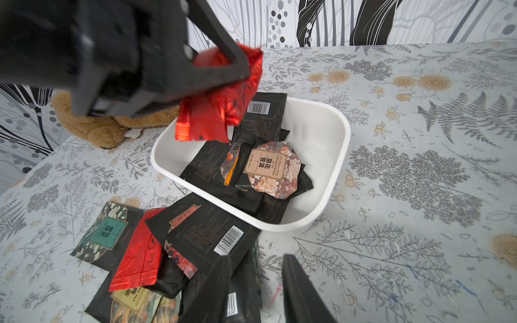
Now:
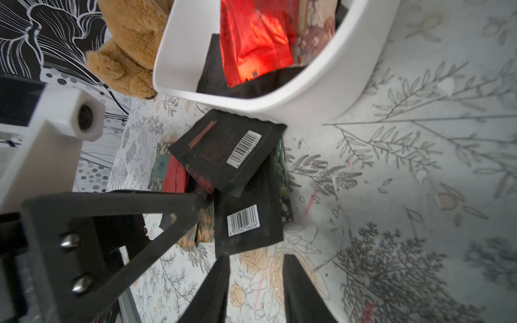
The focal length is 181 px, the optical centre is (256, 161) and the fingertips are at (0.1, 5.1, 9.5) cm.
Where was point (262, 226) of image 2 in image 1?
[239, 314]
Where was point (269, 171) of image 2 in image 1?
[247, 264]
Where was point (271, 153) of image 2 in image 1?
[250, 249]
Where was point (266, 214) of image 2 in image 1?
[242, 302]
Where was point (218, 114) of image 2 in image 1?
[201, 200]
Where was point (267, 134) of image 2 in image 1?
[247, 233]
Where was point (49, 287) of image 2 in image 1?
out of view
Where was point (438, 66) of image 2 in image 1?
[344, 222]
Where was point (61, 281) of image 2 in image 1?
out of view
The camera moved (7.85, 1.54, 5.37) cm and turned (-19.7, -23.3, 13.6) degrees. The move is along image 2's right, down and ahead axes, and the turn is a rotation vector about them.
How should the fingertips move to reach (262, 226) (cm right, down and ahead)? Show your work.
Match in image 1: (239, 314)
Lens distortion: small
With the camera's turn undone = (239, 314) rotated by (19.7, 23.3, -13.6) degrees = (337, 227)
Parallax in x = 337 - 262 = 75 px
Pixels from centre = 337 - 256 = 81 px
Depth = (focal length * move right - pixels from centre * move ahead) / parallax = (181 * 7.85 - 81 * 5.37) / 75 = (1420.85 - 434.97) / 75 = 985.88 / 75 = 13.1 cm
Right of the camera ~ 0.4 cm
Down from the camera ~ 4.4 cm
From the fingertips = (right, down, depth) - fingertips = (0.4, 4.4, 13.1) - (0.1, 5.1, 9.5) = (0.3, -0.7, 3.6) cm
Is that point where the fingertips would close? no
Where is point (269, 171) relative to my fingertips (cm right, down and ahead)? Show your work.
Match in image 1: (247, 264)
Lens distortion: small
With the camera's turn undone = (247, 264) rotated by (19.7, 23.3, -13.6) degrees = (337, 188)
Parallax in x = 337 - 269 = 68 px
Pixels from centre = 337 - 256 = 81 px
Depth = (focal length * move right - pixels from centre * move ahead) / parallax = (181 * 7.85 - 81 * 5.37) / 68 = (1420.85 - 434.97) / 68 = 985.88 / 68 = 14.5 cm
Right of the camera = (x - centre x) * depth / focal length = (269 - 256) * 14.5 / 181 = 1.0 cm
Down from the camera = (y - centre y) * depth / focal length = (171 - 161) * 14.5 / 181 = 0.8 cm
From the fingertips = (right, down, depth) - fingertips = (1.0, 0.8, 14.5) - (0.1, 5.1, 9.5) = (0.9, -4.3, 5.0) cm
Is that point where the fingertips would close? no
